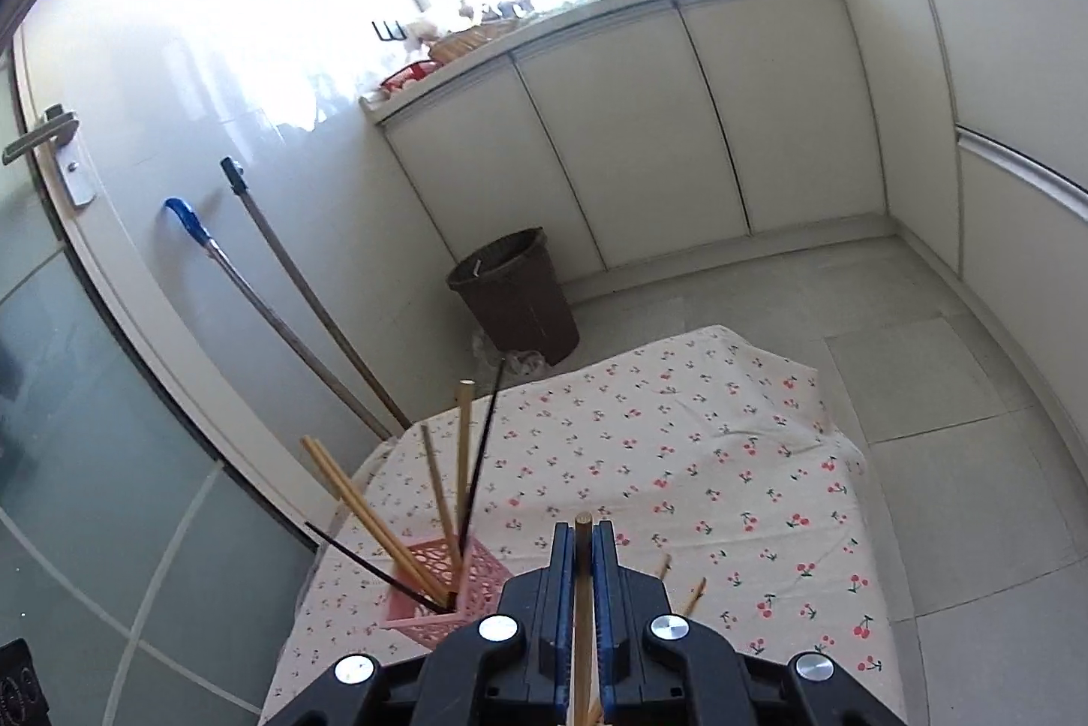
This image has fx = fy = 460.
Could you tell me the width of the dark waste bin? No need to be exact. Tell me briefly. The dark waste bin is approximately 209 mm in width.
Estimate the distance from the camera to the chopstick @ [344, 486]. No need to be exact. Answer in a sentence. The range from the camera to the chopstick @ [344, 486] is 324 mm.
